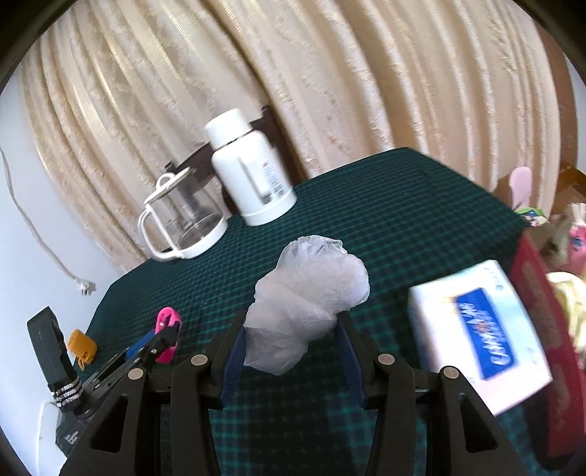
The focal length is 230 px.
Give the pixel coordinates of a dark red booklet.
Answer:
(549, 330)

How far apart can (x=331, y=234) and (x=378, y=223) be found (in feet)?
0.249

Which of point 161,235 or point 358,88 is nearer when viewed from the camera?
point 358,88

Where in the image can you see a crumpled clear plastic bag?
(308, 293)

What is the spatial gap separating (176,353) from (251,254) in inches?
8.54

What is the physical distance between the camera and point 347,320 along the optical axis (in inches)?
4.00

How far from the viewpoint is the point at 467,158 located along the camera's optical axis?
1.859 ft

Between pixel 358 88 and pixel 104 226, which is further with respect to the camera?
pixel 104 226

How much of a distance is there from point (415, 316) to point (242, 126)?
1.389 ft

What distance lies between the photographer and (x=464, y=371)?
4.02 inches

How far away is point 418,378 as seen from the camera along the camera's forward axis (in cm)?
6.6

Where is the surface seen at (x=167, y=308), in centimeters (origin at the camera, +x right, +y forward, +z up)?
(-15.1, 23.4, -6.1)

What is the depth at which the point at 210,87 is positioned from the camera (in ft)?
1.647

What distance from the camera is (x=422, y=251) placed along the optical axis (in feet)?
0.825

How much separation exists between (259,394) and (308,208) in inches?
13.62

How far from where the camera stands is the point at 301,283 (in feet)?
0.359

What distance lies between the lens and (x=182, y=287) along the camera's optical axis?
42.8cm

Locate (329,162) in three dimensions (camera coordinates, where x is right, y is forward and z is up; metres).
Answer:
(0.116, 0.690, 0.314)

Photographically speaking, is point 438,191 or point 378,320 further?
point 438,191
